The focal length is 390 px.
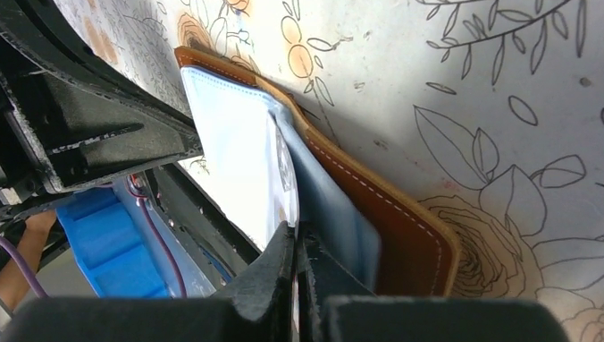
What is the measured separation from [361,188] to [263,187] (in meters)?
0.067

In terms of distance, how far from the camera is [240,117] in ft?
0.544

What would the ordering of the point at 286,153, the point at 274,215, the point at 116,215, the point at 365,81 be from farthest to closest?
1. the point at 116,215
2. the point at 274,215
3. the point at 286,153
4. the point at 365,81

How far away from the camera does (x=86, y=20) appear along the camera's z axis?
340 millimetres

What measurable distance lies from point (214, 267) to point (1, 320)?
0.693 meters

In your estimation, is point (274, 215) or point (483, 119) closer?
point (483, 119)

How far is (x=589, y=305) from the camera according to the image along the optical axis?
0.278ft

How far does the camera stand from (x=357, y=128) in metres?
0.120

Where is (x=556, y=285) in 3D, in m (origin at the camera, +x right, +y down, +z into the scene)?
(0.059, 0.027, 0.089)

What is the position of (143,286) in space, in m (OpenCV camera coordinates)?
(-0.321, 0.234, 0.772)

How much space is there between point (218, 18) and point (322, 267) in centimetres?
11.2

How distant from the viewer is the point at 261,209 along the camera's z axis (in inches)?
7.49

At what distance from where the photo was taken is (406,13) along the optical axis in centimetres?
9.0

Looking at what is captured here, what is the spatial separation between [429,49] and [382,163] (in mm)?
39

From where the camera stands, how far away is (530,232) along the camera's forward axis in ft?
0.290

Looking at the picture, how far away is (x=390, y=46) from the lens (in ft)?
0.319

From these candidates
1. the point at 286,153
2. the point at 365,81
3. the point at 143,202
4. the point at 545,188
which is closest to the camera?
the point at 545,188

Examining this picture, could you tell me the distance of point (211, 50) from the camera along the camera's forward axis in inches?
6.89

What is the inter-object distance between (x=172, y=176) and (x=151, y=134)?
0.132 m

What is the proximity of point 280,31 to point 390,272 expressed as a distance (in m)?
0.088

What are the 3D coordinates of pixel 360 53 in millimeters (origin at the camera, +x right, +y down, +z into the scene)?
(16, -32, 106)

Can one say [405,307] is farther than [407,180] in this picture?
No
